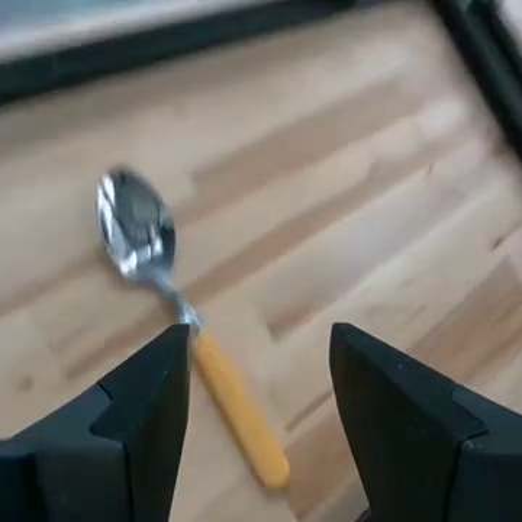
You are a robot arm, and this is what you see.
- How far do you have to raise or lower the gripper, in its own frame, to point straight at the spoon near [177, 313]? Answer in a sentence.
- In gripper coordinates, the vertical correction needed to align with the spoon near [177, 313] is 6.0 cm down.
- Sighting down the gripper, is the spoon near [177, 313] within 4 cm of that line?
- no
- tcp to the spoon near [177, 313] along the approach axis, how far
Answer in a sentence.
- Only counting the approach direction, the spoon near [177, 313] is forward of the fingertip plane by 14.1 cm.
